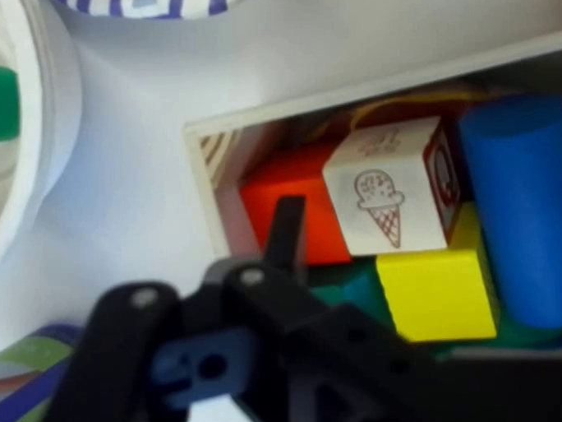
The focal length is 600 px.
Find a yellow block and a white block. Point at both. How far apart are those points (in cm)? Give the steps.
Yellow block: at (443, 303), depth ≈ 17.2 cm
White block: at (392, 182), depth ≈ 16.6 cm
Gap in the image plane ≈ 3.8 cm
Depth gap = 17.2 - 16.6 = 0.6 cm
Total distance = sqrt(gap in the image plane^2 + depth gap^2) = sqrt(3.8^2 + 0.6^2) = 3.8 cm
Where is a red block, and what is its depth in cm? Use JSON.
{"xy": [286, 175], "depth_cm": 18.0}
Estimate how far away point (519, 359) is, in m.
0.096
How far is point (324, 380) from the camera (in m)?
0.090
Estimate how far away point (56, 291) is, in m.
0.253
